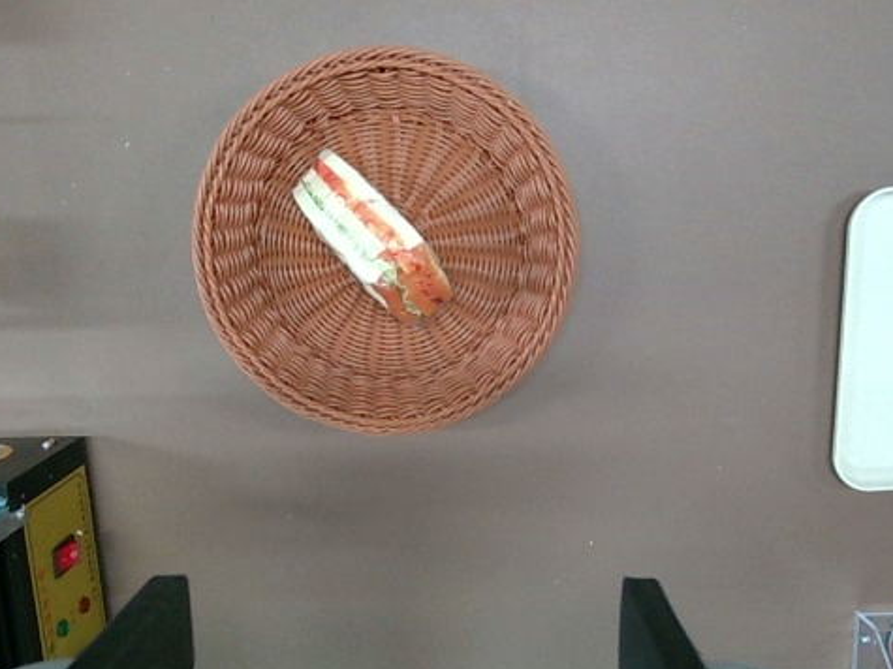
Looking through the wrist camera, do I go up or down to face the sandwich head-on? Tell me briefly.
Up.
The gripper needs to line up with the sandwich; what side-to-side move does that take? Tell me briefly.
About 5.1 centimeters to the left, I think.
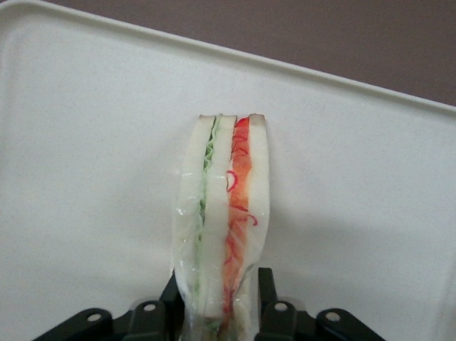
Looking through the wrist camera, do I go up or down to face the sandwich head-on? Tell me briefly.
Up.
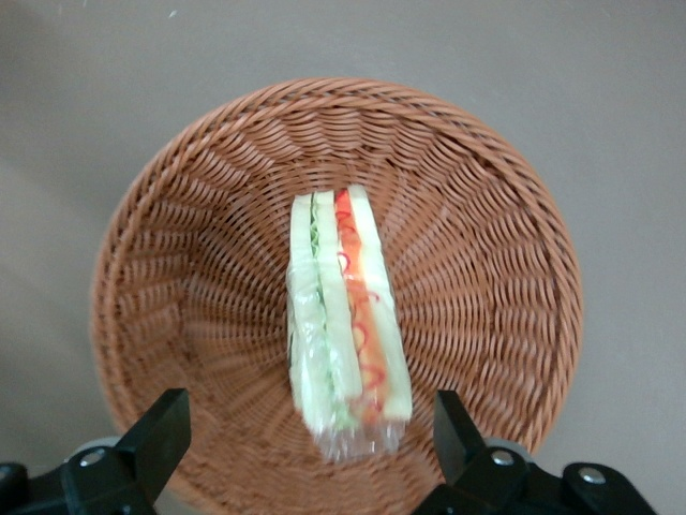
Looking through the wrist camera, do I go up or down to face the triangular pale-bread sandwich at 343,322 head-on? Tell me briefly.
Up.
